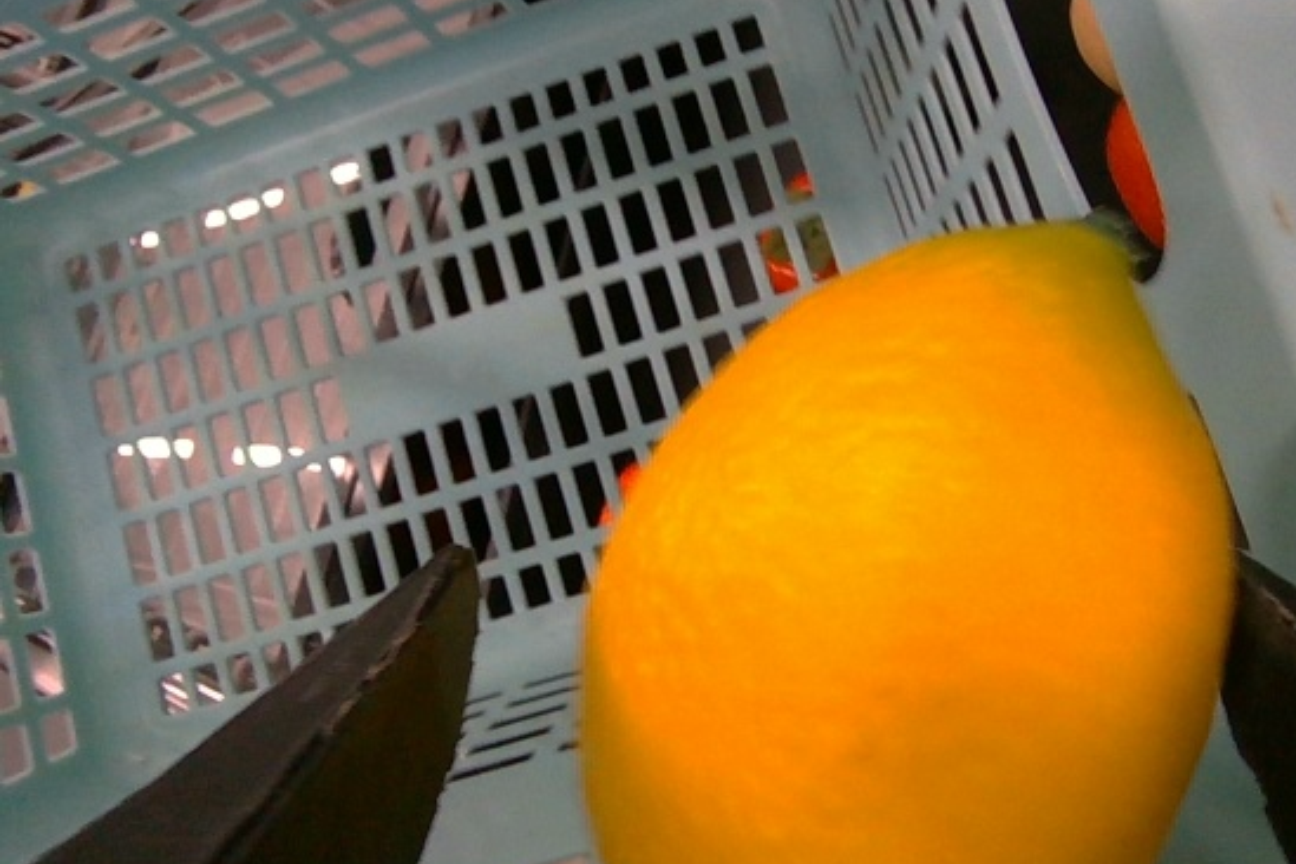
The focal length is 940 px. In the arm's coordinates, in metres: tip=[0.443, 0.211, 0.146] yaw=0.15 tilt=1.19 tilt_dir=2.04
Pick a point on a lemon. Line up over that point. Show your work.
Lemon: at (910, 572)
Where the gripper would land: (829, 583)
Gap right in the image ~ 0.019 m
Gap up in the image ~ -0.008 m
Image right, in the arm's axes = (cos(yaw), sin(yaw)) = (cos(0.15), sin(0.15)) = (0.989, 0.149)
Image up, in the arm's axes = (-sin(yaw), cos(yaw)) = (-0.149, 0.989)
Move = gap right * image right + gap up * image up = 0.019 * (0.989, 0.149) + (-0.008) * (-0.149, 0.989) = (0.020, -0.005) m
Target = tip + move = (0.443, 0.211) + (0.020, -0.005) = (0.463, 0.206) m
Length of the move = sqrt(0.020**2 + (-0.005)**2) = 0.021 m
Already lined up (within 0.02 m)? 0.021 >= 0.02, so no
